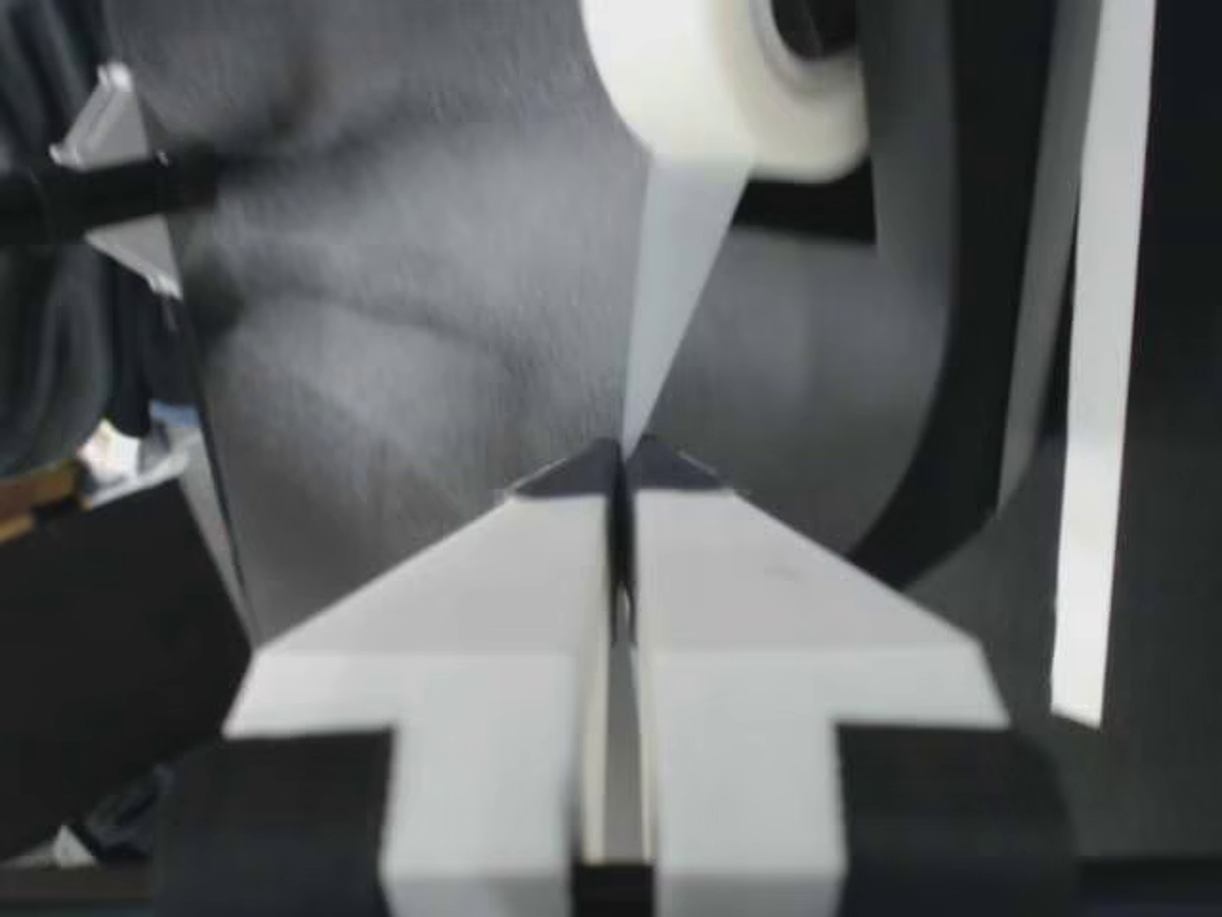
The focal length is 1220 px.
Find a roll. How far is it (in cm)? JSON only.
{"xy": [707, 77], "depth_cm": 14.5}
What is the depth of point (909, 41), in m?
0.149
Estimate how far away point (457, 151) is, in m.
0.284
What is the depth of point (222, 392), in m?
0.406
